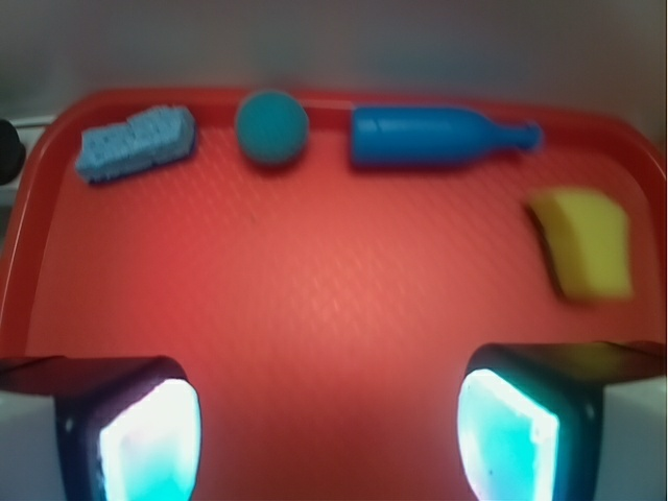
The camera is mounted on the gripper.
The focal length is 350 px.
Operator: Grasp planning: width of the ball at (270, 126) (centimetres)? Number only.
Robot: 4.1
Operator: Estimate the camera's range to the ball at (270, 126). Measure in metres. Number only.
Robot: 0.194
